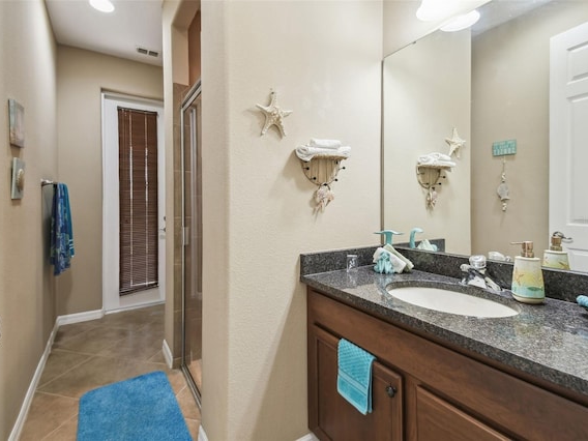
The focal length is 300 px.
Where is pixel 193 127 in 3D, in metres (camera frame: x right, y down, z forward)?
(-0.74, -0.68, 2.19)

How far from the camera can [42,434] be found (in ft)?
5.44

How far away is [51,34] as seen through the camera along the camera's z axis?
2754 mm

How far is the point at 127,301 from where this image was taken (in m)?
3.65

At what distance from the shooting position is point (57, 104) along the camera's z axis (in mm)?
3089

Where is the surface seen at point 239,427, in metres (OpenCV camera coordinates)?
(-0.24, 0.91, 1.31)

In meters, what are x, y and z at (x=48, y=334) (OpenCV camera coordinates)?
(-2.16, 1.00, 2.56)

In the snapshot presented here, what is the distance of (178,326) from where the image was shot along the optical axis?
233cm

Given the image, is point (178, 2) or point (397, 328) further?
point (178, 2)

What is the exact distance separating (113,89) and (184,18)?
170 cm

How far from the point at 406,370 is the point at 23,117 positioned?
94.9 inches

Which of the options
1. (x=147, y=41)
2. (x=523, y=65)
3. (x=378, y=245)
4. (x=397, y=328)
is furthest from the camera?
(x=147, y=41)

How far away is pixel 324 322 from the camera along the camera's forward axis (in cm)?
139

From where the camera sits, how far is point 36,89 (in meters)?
2.14

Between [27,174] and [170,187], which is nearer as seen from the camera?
[27,174]

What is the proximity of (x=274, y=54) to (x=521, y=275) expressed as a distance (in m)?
1.35

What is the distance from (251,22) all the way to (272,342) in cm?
144

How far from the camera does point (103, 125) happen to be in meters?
3.40

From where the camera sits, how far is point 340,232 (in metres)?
1.60

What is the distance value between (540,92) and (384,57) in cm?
84

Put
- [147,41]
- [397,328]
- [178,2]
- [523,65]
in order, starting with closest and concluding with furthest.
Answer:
[397,328]
[523,65]
[178,2]
[147,41]

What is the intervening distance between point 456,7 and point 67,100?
3.62 meters
